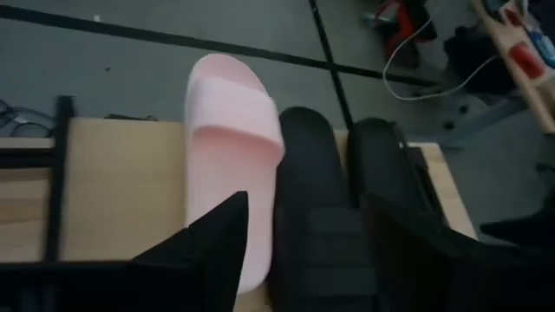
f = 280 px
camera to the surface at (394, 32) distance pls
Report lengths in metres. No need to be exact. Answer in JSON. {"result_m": 2.34}
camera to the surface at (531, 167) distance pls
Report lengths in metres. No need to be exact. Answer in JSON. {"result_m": 2.59}
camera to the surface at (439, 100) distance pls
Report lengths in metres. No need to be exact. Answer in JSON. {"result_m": 2.49}
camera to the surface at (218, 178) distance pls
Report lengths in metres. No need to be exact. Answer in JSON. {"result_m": 0.26}
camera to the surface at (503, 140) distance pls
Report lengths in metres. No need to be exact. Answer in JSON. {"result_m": 2.56}
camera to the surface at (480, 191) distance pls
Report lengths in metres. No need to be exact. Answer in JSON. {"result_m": 2.11}
